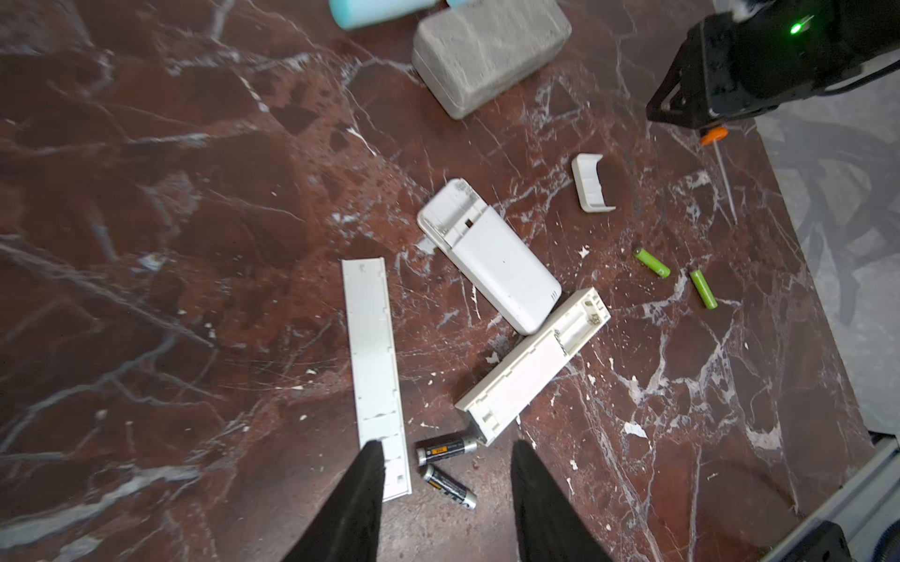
The real-world width of the slim remote control near 531,370 is close to 3.4 centimeters.
